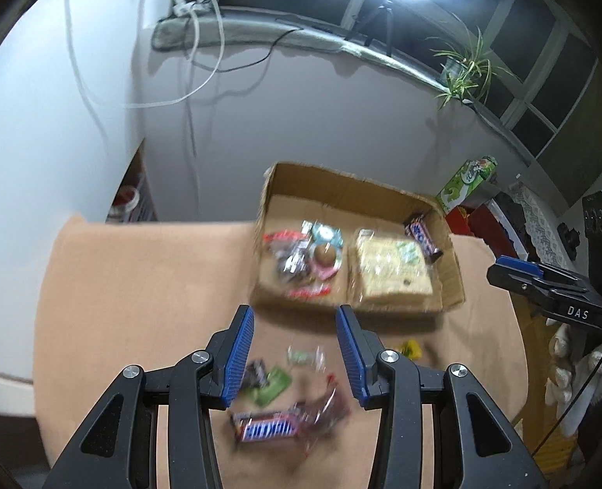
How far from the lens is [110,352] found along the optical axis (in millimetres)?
162

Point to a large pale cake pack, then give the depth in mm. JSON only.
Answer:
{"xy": [393, 269], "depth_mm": 262}

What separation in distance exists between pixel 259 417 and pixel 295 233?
19.7cm

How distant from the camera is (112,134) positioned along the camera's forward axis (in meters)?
0.327

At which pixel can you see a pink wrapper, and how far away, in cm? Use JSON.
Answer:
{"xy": [325, 255], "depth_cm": 26.6}

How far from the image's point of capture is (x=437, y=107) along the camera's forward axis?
0.539 m

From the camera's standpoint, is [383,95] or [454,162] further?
[454,162]

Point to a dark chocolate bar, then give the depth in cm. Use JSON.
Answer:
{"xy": [422, 236], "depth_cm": 31.3}

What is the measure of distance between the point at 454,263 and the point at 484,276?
0.642ft

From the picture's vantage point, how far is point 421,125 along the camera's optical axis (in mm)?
599

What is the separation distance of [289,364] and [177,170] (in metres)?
0.651

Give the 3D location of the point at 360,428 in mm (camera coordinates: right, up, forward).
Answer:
(64, -192, 190)

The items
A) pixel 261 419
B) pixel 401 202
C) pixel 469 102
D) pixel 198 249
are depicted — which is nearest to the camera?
pixel 261 419

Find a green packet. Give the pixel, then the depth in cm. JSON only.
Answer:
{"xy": [274, 386], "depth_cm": 19.6}

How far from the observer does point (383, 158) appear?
711mm

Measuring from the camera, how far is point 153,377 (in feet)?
0.201

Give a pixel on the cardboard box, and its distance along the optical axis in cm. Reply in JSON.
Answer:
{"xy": [449, 290], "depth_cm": 26.8}

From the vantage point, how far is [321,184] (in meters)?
0.302

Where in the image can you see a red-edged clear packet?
(296,259)

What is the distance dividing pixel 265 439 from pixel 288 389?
2.25 inches

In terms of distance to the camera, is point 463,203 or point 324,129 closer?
point 324,129

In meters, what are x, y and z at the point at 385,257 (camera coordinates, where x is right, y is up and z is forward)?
(0.098, -0.015, 0.266)

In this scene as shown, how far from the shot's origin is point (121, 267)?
21.1cm
